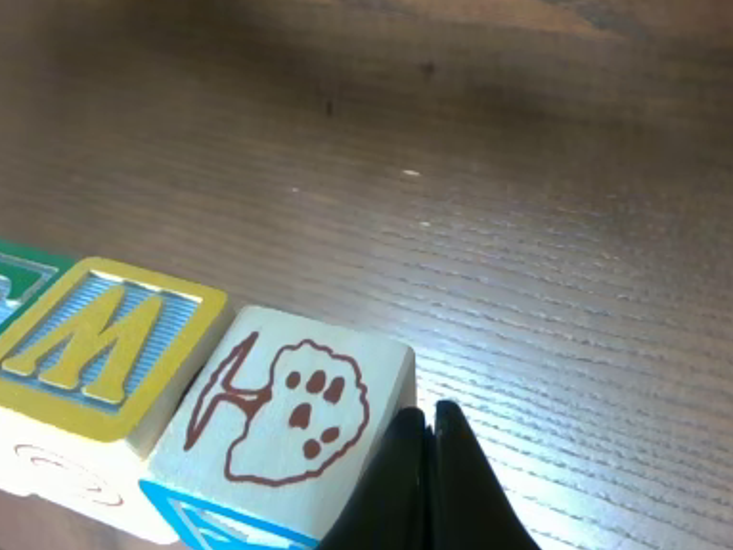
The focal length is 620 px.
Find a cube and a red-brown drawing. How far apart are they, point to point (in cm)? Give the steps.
Cube: at (73, 388), depth ≈ 9.3 cm
Red-brown drawing: at (307, 412), depth ≈ 8.9 cm
Difference in the image plane ≈ 3.6 cm
Depth difference = 9.3 - 8.9 = 0.4 cm
Distance = √(difference in the image plane² + depth difference²) = √(3.6² + 0.4²) = 3.6 cm
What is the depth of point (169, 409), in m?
0.09
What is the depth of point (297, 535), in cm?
7.9
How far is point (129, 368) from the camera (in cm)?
9.6
